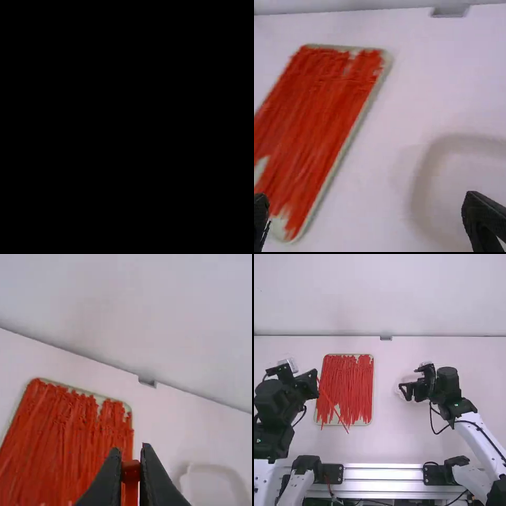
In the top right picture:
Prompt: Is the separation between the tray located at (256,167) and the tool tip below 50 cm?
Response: Yes

